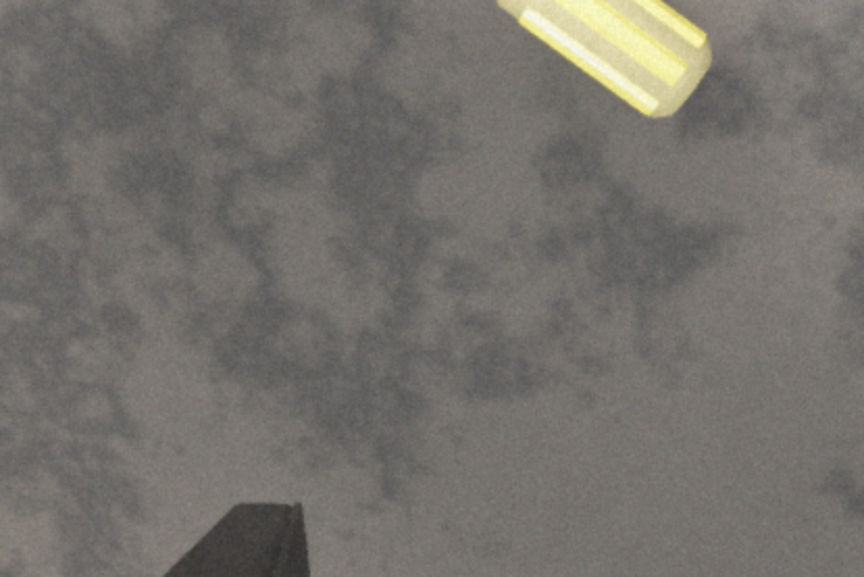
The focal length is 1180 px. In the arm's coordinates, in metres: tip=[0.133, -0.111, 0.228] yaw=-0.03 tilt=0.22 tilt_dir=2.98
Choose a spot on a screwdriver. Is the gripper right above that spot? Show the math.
Screwdriver: pixel (577, 3)
Where the gripper would land: (769, 6)
Gap right in the image ≈ -0.045 m
Gap up in the image ≈ 0.004 m
Image right, in the arm's axes = (cos(yaw), sin(yaw)) = (cos(-0.03), sin(-0.03)) = (1.000, -0.030)
Image up, in the arm's axes = (-sin(yaw), cos(yaw)) = (0.030, 1.000)
Move = gap right × image right + gap up × image up = -0.045 × (1.000, -0.030) + 0.004 × (0.030, 1.000) = (-0.045, 0.005) m
New position = tip + move = (0.133, -0.111) + (-0.045, 0.005) = (0.088, -0.106) m
Length of the move = √((-0.045)² + 0.005²) = 0.045 m
Lined up (within 0.02 m)? 0.045 ≥ 0.02, so no
